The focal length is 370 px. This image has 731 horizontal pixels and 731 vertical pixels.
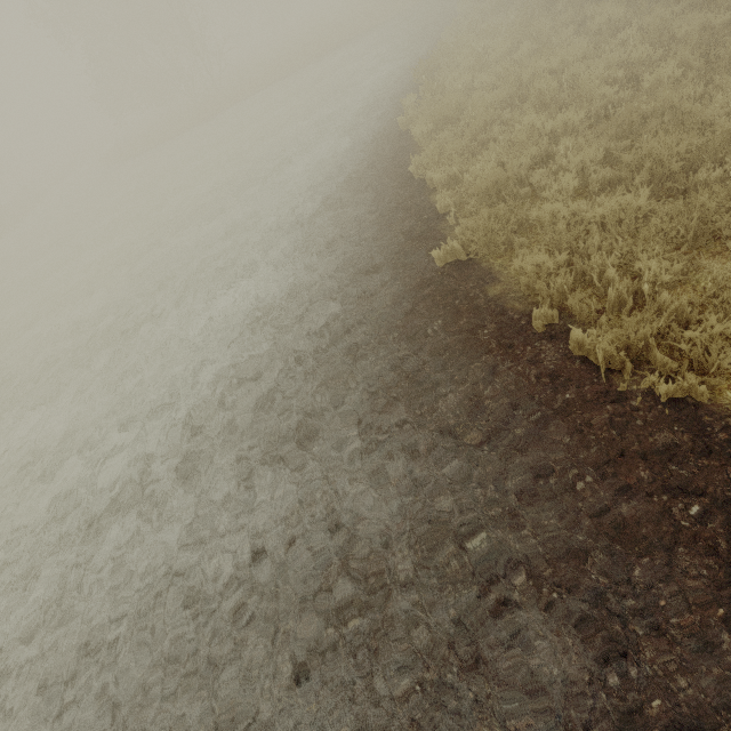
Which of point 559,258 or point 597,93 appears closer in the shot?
point 559,258

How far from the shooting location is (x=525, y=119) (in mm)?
6070

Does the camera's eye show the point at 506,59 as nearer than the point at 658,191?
No

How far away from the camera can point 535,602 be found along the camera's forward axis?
275 centimetres

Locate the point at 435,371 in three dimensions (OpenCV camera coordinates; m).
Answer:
(0.85, 0.08, 4.44)

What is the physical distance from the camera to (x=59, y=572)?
4902 millimetres

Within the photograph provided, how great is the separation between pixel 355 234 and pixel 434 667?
6.79 meters

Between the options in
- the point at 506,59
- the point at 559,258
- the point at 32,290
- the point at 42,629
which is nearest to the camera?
the point at 559,258

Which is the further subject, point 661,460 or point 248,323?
point 248,323

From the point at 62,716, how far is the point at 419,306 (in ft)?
19.8

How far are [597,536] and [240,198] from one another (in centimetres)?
1322

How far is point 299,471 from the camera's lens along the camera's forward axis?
4.36 m

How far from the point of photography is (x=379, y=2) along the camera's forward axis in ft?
86.3

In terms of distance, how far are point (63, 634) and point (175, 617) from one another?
5.47 ft

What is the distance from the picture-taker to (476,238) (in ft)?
17.2

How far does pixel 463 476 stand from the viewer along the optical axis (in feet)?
11.6

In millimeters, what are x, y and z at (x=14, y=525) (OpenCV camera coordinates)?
(-5717, 2612, 5949)

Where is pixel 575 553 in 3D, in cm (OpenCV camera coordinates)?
(162, 145, 283)

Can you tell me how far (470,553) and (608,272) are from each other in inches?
128

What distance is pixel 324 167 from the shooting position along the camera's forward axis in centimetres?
1071

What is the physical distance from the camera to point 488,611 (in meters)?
2.83

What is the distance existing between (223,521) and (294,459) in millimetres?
1086

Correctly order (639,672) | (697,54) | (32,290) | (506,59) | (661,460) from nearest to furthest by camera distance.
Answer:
(639,672) < (661,460) < (697,54) < (506,59) < (32,290)
